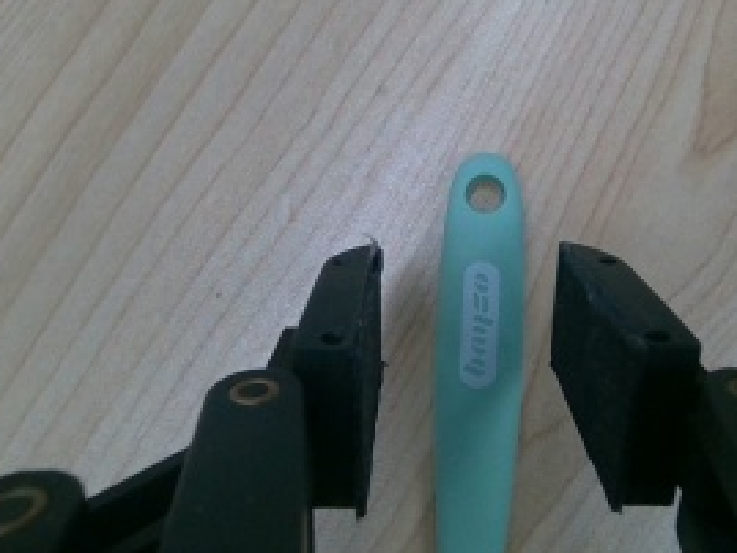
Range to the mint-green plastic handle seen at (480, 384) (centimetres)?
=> Its depth is about 11.8 cm.
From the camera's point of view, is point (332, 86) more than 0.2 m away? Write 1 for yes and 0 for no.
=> 0
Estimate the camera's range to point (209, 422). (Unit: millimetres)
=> Its depth is about 67 mm.
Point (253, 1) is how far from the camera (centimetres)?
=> The depth is 13.4 cm.
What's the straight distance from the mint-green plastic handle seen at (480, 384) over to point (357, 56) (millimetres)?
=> I'd say 75 mm.
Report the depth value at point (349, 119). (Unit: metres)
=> Maybe 0.130 m.
